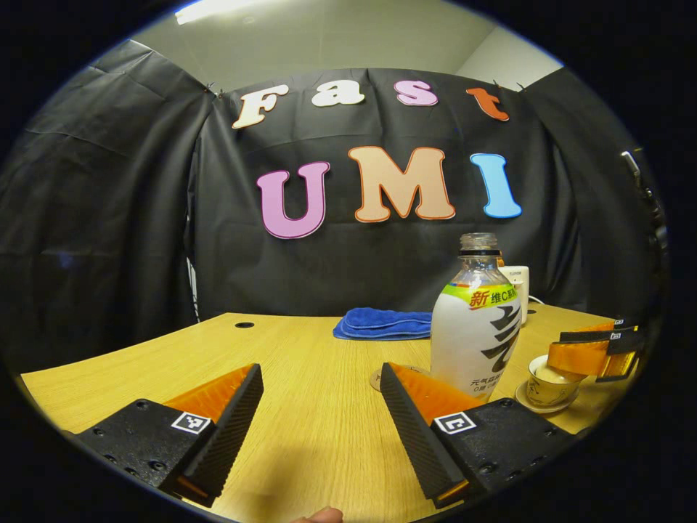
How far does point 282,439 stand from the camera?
148 mm

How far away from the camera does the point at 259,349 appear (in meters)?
0.39

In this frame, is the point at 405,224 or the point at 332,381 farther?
the point at 405,224

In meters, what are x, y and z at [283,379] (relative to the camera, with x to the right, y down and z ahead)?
(-0.087, 0.190, 0.280)

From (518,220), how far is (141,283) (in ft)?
4.63

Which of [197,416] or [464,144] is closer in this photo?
[197,416]

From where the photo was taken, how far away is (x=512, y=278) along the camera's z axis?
0.43 metres

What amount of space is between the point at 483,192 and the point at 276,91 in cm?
104.2

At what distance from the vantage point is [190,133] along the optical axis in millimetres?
675

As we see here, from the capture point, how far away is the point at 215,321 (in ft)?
1.91

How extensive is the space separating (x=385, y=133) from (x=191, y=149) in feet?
2.57

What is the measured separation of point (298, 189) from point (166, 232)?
515 mm

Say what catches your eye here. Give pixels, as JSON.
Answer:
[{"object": "small cup", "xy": [549, 388]}]

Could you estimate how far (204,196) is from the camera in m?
0.71

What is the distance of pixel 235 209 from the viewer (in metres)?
0.74

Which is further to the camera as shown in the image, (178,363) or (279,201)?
(279,201)

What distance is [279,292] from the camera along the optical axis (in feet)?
2.48

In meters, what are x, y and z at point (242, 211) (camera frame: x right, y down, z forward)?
(-0.373, -0.209, 0.753)
